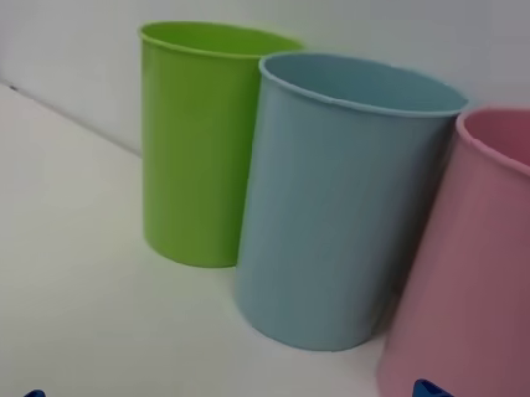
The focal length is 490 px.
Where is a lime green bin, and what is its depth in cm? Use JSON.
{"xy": [202, 139], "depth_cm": 44.5}
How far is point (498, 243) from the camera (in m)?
0.275
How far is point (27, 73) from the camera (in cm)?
90.0
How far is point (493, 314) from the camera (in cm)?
29.0
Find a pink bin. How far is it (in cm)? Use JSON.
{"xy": [467, 282], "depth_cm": 29.8}
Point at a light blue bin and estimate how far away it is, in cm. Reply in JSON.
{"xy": [338, 209], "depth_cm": 35.6}
